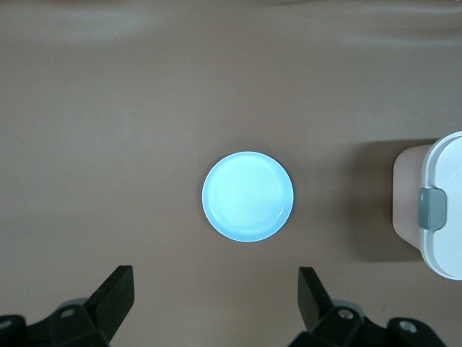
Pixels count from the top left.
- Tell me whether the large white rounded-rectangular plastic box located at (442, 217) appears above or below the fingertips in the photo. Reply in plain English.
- In the photo, the large white rounded-rectangular plastic box located at (442, 217) is above the fingertips.
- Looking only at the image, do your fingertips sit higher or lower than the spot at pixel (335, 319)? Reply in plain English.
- The fingertips are higher in the image.
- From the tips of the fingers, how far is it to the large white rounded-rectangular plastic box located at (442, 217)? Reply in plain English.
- My estimate: 42.4 cm.
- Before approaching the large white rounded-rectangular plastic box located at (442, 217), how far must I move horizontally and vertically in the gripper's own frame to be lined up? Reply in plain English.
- Move the gripper 33.2 cm right and 2.5 cm down.
